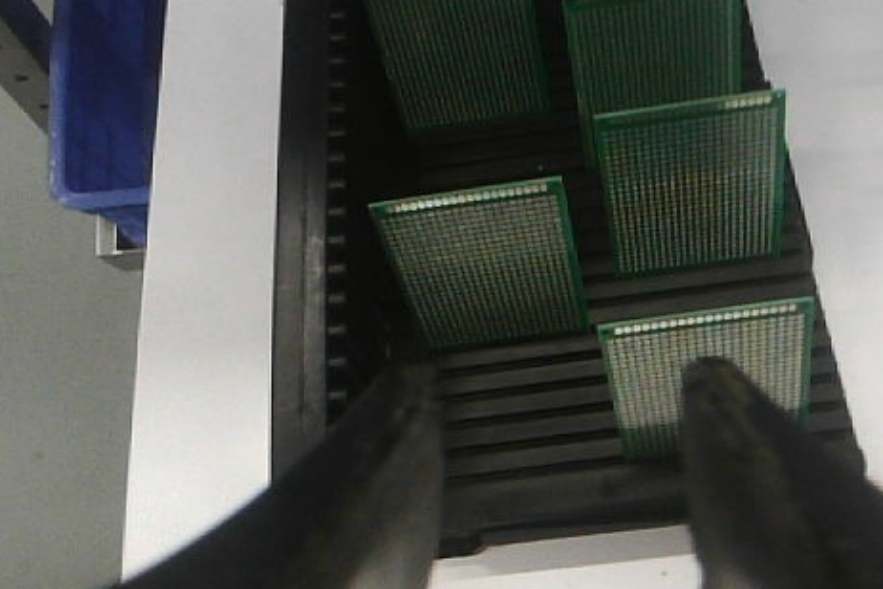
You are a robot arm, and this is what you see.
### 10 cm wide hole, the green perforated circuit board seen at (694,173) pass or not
Yes

